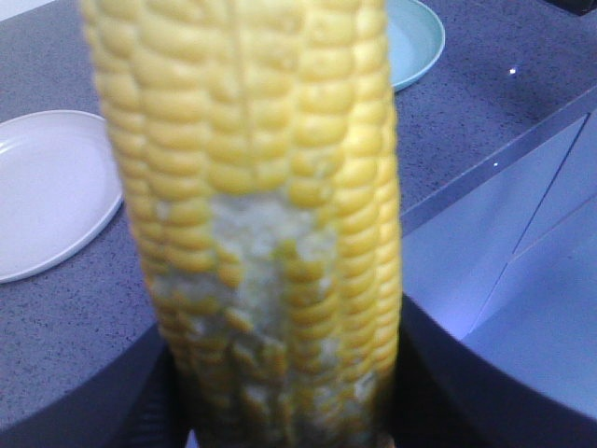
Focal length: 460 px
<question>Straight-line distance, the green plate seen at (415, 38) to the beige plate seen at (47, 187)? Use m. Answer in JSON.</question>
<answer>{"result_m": 0.474}</answer>
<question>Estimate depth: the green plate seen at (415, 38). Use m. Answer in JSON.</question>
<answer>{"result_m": 0.600}</answer>
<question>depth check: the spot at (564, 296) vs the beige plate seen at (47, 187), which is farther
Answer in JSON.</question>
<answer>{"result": "spot at (564, 296)"}</answer>
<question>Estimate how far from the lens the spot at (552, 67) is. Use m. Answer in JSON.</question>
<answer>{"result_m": 0.561}</answer>
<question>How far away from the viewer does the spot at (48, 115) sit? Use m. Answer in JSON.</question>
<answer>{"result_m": 0.505}</answer>
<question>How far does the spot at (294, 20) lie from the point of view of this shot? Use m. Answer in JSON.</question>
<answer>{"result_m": 0.062}</answer>
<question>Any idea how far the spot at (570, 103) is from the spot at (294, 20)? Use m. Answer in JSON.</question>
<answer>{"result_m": 0.586}</answer>
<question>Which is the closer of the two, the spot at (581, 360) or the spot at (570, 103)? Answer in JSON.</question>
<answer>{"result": "spot at (570, 103)"}</answer>
